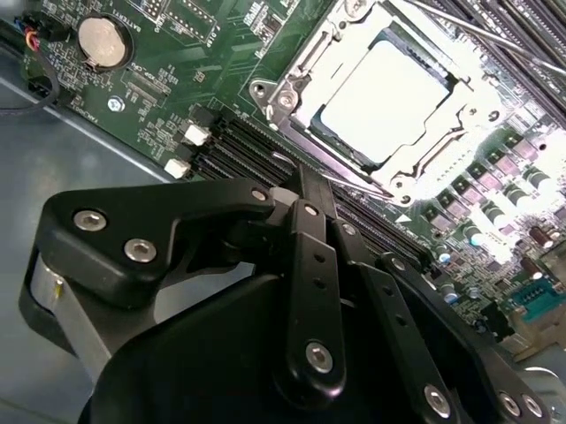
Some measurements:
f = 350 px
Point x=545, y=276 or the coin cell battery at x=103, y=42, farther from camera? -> point x=545, y=276
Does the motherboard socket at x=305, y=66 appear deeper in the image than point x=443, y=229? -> No
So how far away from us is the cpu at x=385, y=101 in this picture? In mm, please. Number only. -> 155
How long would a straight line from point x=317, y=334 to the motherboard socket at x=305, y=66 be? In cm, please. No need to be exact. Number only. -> 12
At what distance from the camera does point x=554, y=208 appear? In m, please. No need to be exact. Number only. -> 0.19
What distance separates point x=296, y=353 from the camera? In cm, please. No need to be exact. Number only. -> 6
